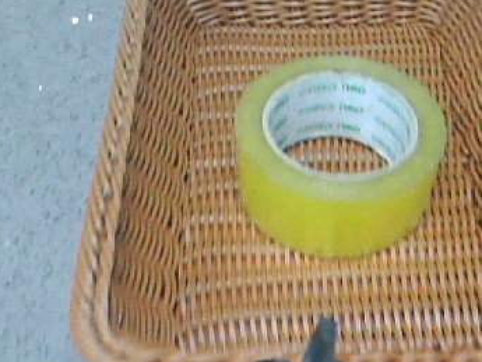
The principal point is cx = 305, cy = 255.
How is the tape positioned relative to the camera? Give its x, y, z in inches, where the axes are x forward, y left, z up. [13.3, -0.3, 0.8]
